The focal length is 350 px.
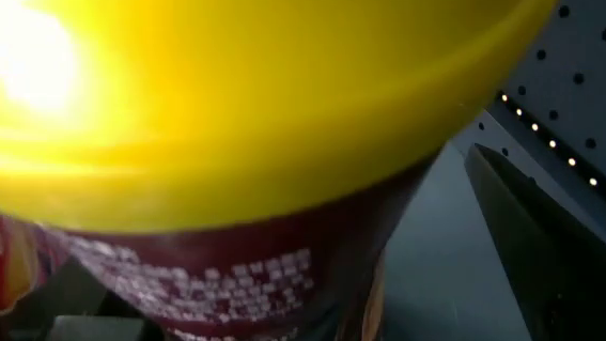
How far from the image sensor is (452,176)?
26.3 centimetres

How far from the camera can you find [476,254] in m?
0.23

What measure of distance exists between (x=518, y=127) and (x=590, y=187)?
5.3 centimetres

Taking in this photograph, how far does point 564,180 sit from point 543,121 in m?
0.04

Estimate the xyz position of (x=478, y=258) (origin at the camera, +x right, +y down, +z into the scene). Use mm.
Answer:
(113, 56, 225)

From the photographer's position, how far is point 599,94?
6.83 inches

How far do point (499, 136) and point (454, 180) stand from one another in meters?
0.04

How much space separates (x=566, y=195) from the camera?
197mm

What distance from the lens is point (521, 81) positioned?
8.47 inches

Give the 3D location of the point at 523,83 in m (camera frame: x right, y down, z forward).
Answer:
(0.136, -0.053, 0.214)

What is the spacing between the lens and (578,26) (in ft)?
0.56

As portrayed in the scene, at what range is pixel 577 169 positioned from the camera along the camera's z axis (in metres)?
0.20

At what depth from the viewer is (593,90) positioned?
0.574 ft

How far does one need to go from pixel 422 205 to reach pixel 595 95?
117 millimetres

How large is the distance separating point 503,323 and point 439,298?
0.04 m

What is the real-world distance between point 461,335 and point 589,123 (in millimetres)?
135

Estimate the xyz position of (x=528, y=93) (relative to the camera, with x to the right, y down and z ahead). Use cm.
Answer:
(13.8, -4.7, 21.2)

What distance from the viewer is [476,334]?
7.91 inches
